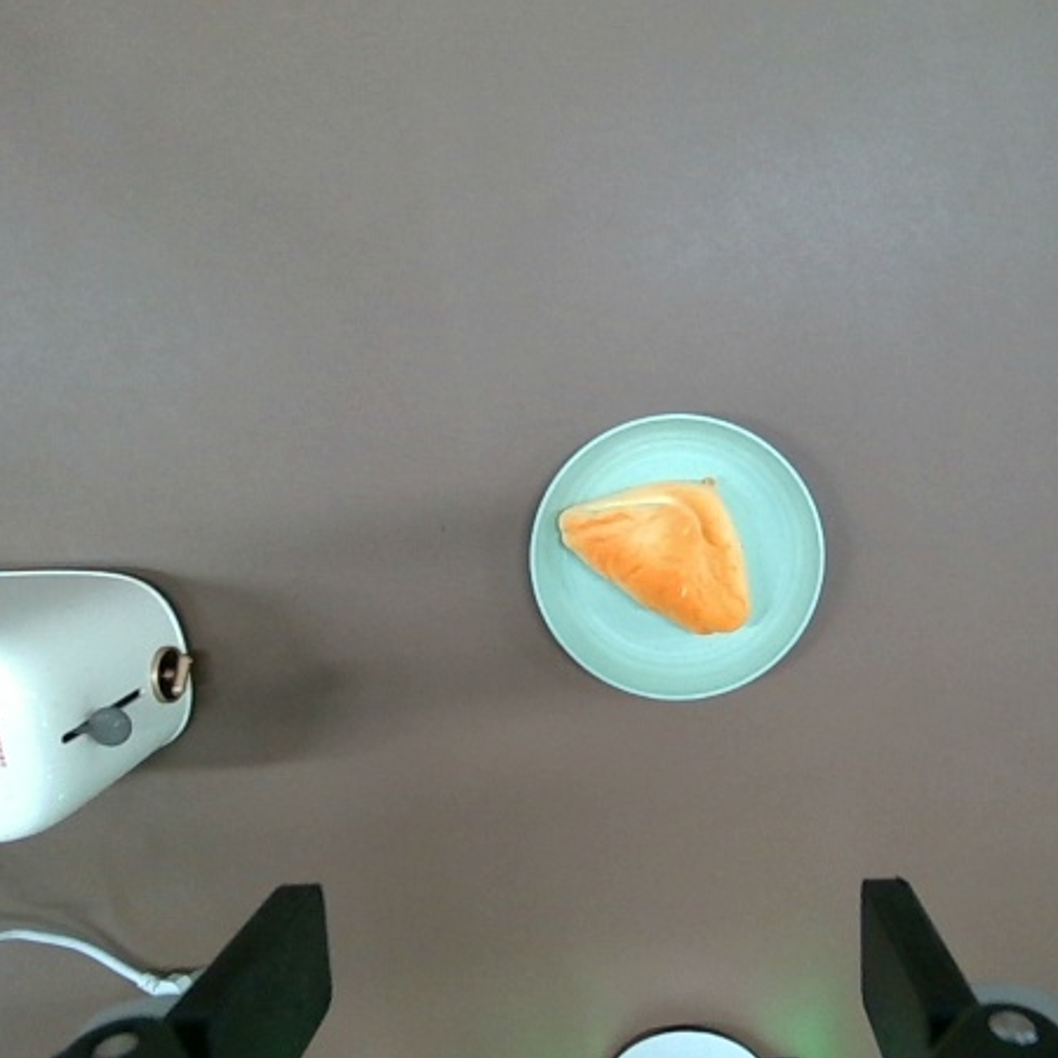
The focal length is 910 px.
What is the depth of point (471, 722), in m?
0.669
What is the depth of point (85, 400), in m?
0.618
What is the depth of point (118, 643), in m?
0.575
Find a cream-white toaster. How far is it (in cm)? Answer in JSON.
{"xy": [27, 704], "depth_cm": 50.3}
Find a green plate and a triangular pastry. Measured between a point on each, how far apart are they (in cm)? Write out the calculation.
Green plate: pixel (781, 633), depth ≈ 63.5 cm
Triangular pastry: pixel (664, 551), depth ≈ 59.3 cm
Gap across the image ≈ 10.0 cm
Depth gap = 63.5 − 59.3 = 4.2 cm
Total distance = √(gap across the image² + depth gap²) = √(10.0² + 4.2²) = 10.8 cm
